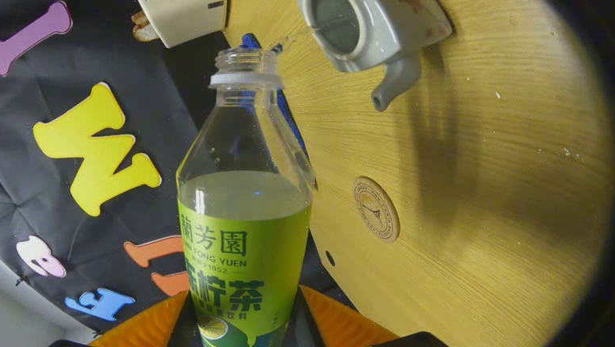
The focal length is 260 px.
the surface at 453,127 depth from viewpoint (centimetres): 14.9
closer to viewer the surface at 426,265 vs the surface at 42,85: surface at 426,265
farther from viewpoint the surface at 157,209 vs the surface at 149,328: surface at 157,209
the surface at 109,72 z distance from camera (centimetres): 44.5
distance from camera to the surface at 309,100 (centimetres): 35.2
